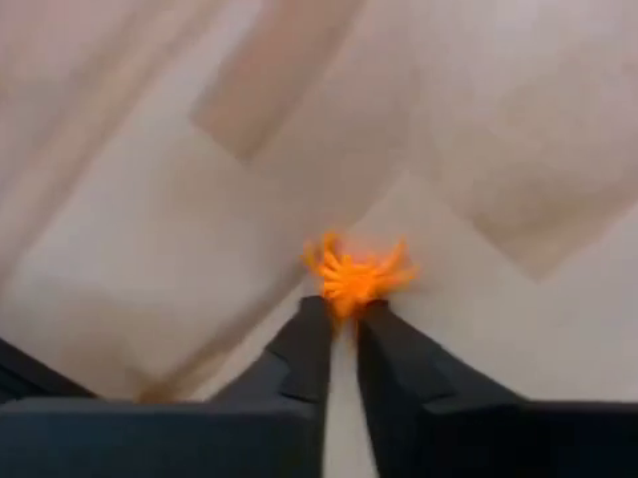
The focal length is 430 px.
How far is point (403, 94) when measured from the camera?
3.25 inches

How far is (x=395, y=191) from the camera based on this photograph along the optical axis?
89 mm

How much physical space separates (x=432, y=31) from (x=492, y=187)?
0.106 ft

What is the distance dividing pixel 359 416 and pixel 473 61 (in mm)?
85

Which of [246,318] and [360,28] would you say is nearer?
[360,28]

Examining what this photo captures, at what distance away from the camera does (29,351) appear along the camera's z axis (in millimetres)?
107

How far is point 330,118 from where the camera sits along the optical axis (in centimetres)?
8.4

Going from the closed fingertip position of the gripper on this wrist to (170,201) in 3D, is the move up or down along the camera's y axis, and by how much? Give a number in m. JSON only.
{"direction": "up", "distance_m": 0.028}

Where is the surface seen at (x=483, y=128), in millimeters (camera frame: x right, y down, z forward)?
(32, -21, 84)

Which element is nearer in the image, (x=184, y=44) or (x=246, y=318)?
(x=184, y=44)

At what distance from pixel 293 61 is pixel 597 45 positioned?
5.5cm

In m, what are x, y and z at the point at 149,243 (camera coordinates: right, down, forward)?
(-0.038, 0.001, 0.096)

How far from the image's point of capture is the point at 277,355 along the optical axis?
72 millimetres

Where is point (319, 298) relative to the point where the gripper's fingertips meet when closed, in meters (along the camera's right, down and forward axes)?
(-0.007, -0.006, -0.010)

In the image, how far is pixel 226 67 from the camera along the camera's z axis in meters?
0.08

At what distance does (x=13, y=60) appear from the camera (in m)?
0.08

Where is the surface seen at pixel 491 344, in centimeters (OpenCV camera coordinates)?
(4.0, 2.5, 10.2)

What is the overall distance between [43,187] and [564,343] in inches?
4.83

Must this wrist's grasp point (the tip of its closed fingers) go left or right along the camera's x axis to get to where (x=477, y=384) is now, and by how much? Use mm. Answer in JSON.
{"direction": "right", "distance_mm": 17}

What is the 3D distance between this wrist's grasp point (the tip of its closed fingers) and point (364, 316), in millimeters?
19

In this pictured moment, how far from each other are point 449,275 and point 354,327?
0.95 inches

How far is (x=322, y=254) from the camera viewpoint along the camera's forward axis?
9.5cm

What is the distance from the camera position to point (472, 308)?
0.323ft
